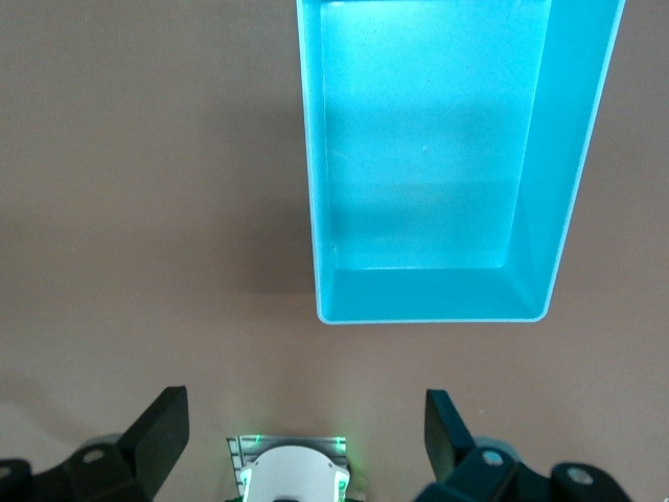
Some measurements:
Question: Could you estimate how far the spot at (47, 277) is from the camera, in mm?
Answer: 531 millimeters

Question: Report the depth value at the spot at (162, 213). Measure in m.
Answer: 0.485 meters

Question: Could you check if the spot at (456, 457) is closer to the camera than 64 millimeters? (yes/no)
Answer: no

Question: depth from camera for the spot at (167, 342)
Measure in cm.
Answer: 57.5 centimeters

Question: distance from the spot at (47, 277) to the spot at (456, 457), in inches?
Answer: 23.3 inches

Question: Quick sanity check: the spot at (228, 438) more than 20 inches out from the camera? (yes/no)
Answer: yes

